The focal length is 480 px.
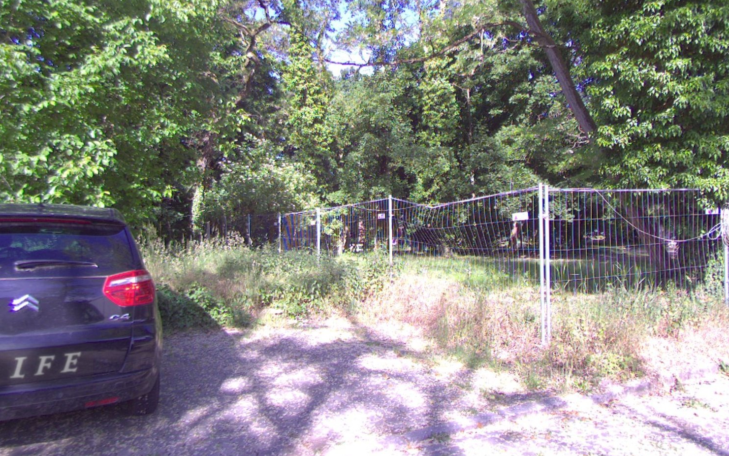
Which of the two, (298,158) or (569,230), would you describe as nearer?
(298,158)

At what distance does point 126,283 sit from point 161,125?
8.36 metres

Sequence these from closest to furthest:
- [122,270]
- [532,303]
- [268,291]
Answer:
[122,270] → [532,303] → [268,291]

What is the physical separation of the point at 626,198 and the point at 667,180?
2.73ft

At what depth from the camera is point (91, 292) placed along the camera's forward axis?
316 centimetres

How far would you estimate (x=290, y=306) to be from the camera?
7.85 meters

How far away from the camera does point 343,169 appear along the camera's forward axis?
2462 cm

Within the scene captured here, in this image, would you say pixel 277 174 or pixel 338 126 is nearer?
pixel 277 174

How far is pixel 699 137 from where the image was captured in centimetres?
712

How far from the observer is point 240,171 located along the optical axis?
73.8ft

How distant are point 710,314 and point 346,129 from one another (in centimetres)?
2107

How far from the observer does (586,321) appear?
19.0 ft

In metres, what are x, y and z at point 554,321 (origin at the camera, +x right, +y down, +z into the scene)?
(2.55, 1.21, 6.72)

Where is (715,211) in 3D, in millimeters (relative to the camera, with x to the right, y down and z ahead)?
(5034, -238, 7326)

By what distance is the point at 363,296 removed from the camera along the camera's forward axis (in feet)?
28.8

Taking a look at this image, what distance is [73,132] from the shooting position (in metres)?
9.45

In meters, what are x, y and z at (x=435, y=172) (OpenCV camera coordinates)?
(3.30, -2.53, 23.17)

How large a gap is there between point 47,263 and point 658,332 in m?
6.44

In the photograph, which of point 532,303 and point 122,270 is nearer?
point 122,270

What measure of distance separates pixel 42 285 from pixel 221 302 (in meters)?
4.71

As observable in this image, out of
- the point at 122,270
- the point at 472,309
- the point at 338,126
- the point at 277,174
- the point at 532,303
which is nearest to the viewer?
the point at 122,270

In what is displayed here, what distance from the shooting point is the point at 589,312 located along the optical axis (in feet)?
19.9

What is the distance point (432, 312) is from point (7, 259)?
561 centimetres
